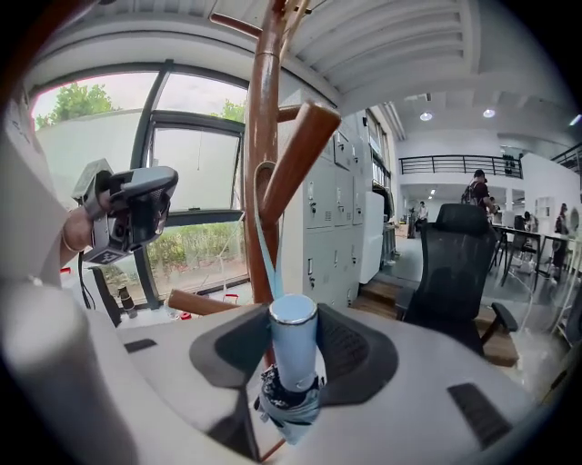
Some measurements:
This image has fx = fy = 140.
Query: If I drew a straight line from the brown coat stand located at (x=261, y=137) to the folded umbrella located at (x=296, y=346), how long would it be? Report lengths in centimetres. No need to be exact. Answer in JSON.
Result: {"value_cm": 17}
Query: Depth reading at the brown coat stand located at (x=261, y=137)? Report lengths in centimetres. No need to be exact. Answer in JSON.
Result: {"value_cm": 11}
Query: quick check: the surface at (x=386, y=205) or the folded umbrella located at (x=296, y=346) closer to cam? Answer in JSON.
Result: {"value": "folded umbrella located at (x=296, y=346)"}
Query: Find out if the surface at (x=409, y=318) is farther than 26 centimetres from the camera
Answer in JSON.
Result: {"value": true}
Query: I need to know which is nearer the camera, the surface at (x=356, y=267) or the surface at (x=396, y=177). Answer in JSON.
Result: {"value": "surface at (x=356, y=267)"}
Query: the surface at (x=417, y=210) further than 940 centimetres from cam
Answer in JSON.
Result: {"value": false}
